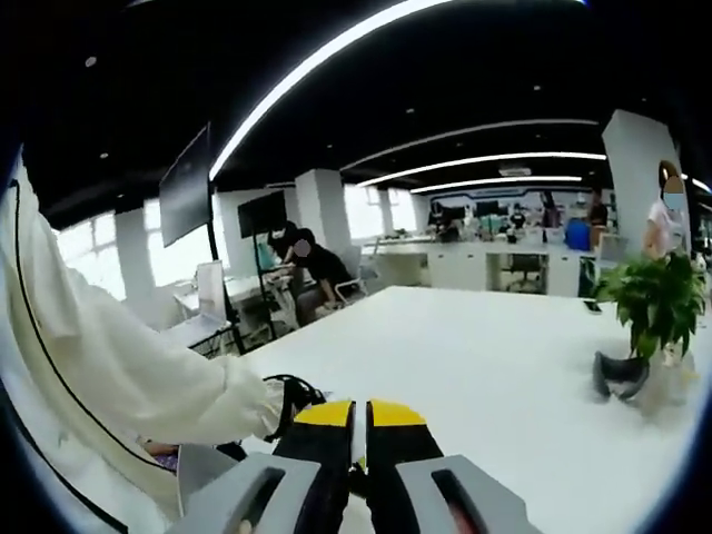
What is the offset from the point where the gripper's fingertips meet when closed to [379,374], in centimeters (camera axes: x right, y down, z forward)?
(4.9, 17.7, 46.9)

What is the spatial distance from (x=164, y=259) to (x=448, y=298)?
4191 millimetres

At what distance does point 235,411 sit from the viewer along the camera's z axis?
0.211 meters

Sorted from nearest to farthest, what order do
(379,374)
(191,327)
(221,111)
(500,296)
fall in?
1. (379,374)
2. (191,327)
3. (500,296)
4. (221,111)

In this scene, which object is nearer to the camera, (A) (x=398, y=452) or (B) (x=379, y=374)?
(A) (x=398, y=452)

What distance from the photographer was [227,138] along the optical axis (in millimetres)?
2186

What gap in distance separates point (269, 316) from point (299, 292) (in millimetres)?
508

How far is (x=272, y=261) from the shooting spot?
1973 mm

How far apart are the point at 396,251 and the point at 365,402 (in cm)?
281.4

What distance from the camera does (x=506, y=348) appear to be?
574mm

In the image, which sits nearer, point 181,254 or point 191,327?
point 191,327

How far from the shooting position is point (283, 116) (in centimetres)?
203.1

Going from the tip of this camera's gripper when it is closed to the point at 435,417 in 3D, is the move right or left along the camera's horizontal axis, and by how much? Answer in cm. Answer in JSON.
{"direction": "right", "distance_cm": 14.8}

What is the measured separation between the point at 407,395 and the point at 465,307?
58.4cm

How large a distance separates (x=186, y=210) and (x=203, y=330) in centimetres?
45.7

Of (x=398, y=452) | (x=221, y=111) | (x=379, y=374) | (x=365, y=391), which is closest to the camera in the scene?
(x=398, y=452)

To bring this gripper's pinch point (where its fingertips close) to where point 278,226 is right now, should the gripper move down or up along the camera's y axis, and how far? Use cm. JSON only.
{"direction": "up", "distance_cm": 59.1}

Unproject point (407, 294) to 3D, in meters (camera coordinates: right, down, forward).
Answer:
(0.274, 0.037, 1.255)

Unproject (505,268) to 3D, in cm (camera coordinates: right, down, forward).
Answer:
(224.9, -28.5, 304.9)

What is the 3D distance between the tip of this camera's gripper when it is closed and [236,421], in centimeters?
19.4

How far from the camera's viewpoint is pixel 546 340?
538mm

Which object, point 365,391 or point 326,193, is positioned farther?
point 326,193

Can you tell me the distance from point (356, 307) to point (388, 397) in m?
0.683

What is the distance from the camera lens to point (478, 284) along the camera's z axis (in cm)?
244.7

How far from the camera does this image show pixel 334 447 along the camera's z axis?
63 mm

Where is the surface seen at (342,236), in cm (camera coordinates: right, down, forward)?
(-27.1, -91.7, 415.3)

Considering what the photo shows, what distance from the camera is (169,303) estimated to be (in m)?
2.968
